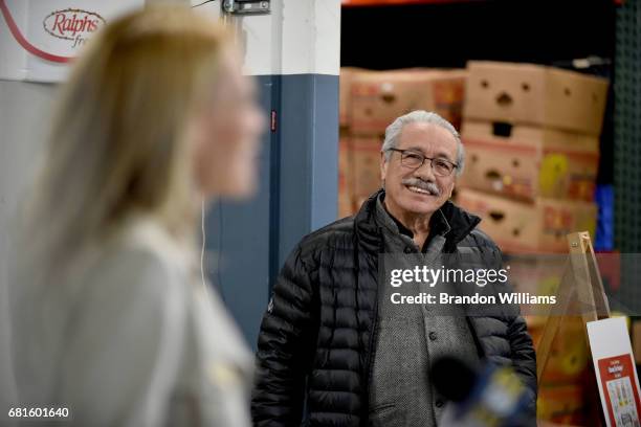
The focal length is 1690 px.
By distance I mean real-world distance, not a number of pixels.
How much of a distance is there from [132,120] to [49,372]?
0.29 m

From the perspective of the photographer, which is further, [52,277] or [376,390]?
[376,390]

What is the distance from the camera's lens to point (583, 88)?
8475 millimetres

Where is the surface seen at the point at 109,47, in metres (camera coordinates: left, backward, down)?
(0.24, -1.94, -0.19)

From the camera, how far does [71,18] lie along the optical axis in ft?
21.4

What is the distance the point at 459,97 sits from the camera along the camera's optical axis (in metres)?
8.69

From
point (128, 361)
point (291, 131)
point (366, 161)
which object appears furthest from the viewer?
point (366, 161)

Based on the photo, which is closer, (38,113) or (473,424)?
(473,424)

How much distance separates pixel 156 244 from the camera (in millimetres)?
1827

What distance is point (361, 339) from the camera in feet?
15.7

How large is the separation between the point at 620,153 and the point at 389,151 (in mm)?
3366

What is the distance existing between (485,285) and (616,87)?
142 inches

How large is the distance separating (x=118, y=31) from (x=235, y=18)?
4.52 metres

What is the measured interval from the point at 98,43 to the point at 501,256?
3.39 meters

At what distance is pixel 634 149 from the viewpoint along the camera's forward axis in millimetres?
8313

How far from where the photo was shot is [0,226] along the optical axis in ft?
21.8

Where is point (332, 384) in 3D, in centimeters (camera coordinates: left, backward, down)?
(-3, -480, 48)

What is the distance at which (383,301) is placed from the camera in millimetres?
4847

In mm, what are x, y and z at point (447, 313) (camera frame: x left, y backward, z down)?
(-370, -4921, 290)

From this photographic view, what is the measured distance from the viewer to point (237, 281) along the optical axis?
649 cm

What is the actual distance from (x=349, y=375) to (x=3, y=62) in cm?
236

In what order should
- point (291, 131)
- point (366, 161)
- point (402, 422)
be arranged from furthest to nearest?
point (366, 161) → point (291, 131) → point (402, 422)

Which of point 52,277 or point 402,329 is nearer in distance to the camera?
point 52,277
